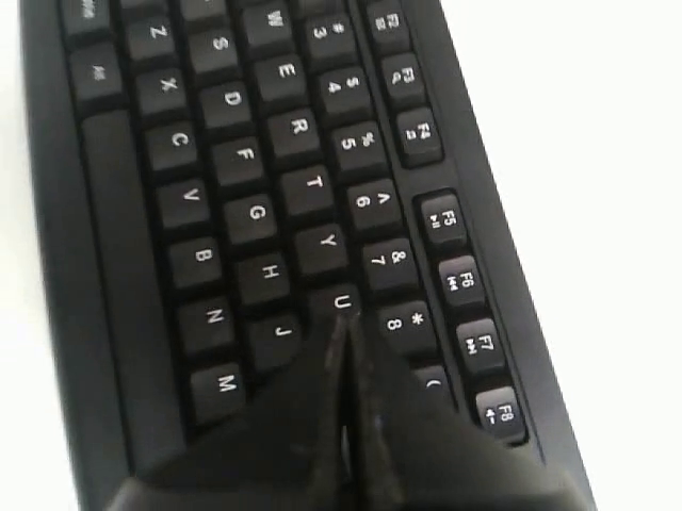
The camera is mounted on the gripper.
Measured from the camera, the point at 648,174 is 17.6 centimetres away.
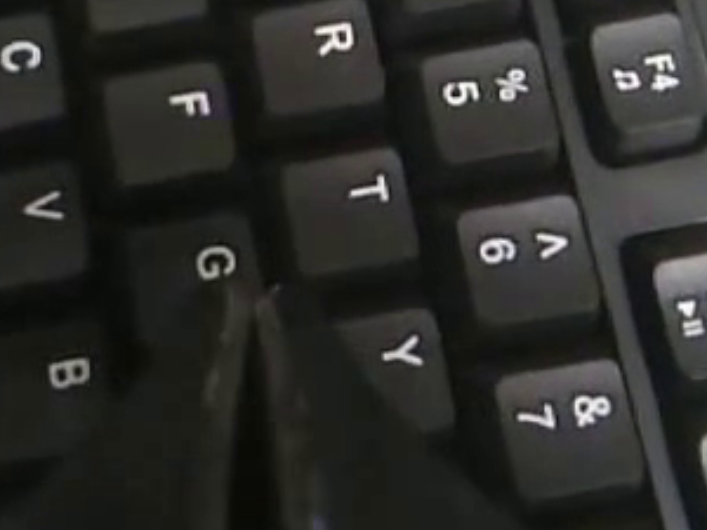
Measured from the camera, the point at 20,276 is 13.1 centimetres away.
